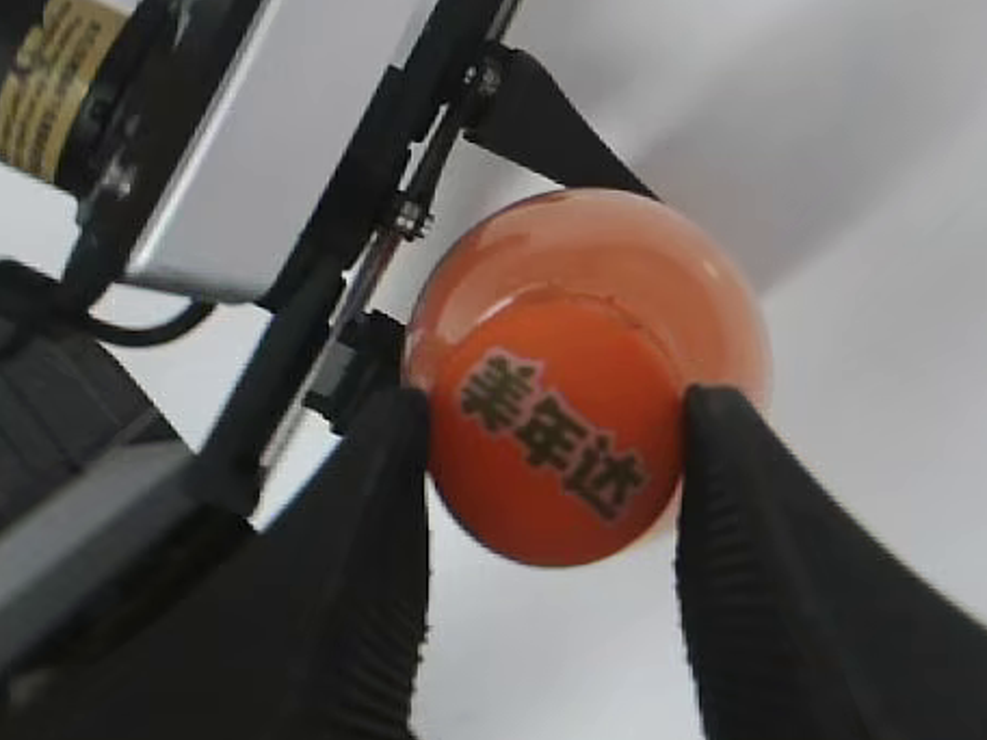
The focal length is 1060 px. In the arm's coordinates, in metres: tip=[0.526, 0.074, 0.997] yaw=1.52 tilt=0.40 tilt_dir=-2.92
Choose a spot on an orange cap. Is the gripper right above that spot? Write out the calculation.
Orange cap: at (555, 442)
Spot straight below the gripper: (559, 470)
Gap right in the picture: about 0.000 m
Gap up in the picture: about 0.006 m
Picture right, in the arm's axes = (cos(yaw), sin(yaw)) = (cos(1.52), sin(1.52)) = (0.051, 0.999)
Picture up, in the arm's axes = (-sin(yaw), cos(yaw)) = (-0.999, 0.051)
Move = gap right * picture right + gap up * picture up = 0.000 * (0.051, 0.999) + 0.006 * (-0.999, 0.051) = (-0.006, 0.000) m
New position = tip + move = (0.526, 0.074) + (-0.006, 0.000) = (0.520, 0.074) m
Length of the move = sqrt((-0.006)^2 + 0.000^2) = 0.006 m
Lined up (within 0.02 m)? 0.006 < 0.02, so yes
